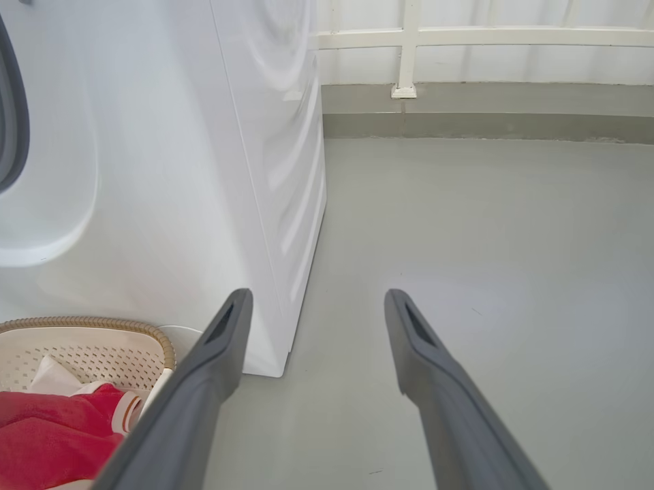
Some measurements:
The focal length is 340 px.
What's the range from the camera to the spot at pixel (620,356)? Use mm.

about 436mm

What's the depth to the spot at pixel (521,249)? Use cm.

about 58.2cm

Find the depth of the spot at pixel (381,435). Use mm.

about 385mm

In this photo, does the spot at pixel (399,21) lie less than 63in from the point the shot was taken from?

yes

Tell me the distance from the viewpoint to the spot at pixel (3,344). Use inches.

about 14.3in

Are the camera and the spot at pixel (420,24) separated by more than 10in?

yes

